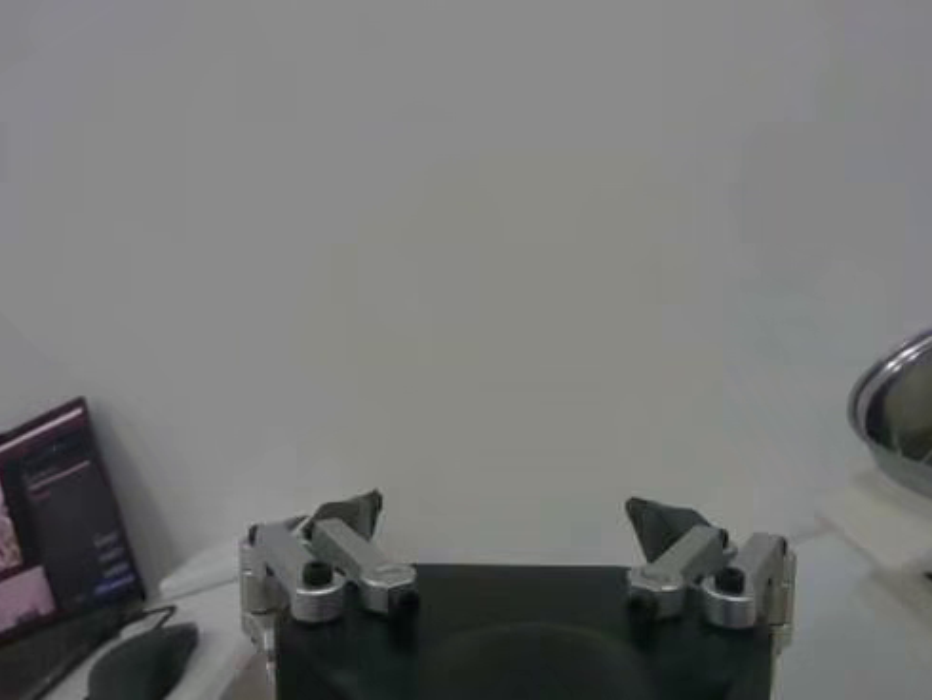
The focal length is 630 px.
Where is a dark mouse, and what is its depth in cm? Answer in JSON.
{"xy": [139, 670], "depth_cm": 46.2}
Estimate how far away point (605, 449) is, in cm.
66.0
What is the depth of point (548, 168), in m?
0.63
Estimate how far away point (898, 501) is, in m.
0.31
